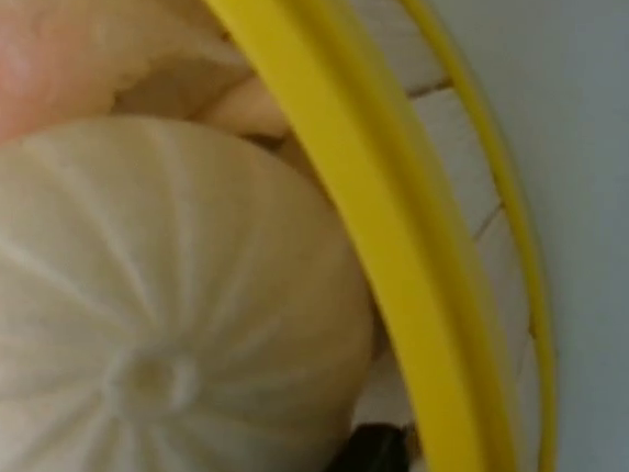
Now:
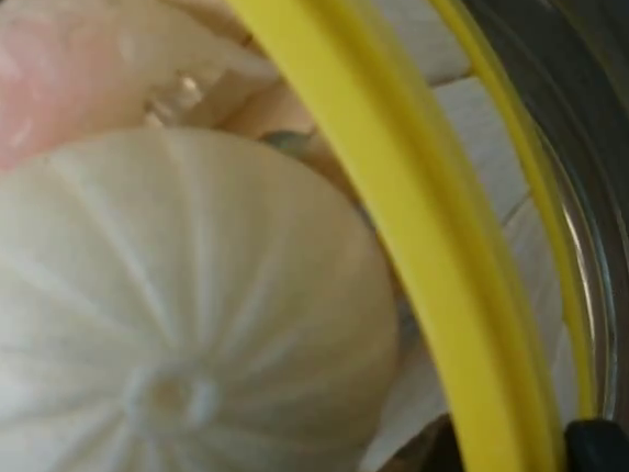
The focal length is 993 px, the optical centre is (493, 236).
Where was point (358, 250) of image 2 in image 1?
moved
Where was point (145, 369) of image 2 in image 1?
moved
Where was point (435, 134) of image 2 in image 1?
moved
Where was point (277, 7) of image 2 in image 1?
moved
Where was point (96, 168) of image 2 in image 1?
moved
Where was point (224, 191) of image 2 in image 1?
moved
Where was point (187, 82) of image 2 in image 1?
moved
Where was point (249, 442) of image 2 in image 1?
moved
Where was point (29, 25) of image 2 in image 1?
moved
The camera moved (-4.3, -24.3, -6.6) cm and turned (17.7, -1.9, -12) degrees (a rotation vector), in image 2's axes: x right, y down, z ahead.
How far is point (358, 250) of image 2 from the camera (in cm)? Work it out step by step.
In image 1: it moved, so can't triangulate
Depth by eye: about 10.8 cm
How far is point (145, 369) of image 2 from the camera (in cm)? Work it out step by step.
In image 1: it moved, so can't triangulate
Depth by eye: about 9.4 cm
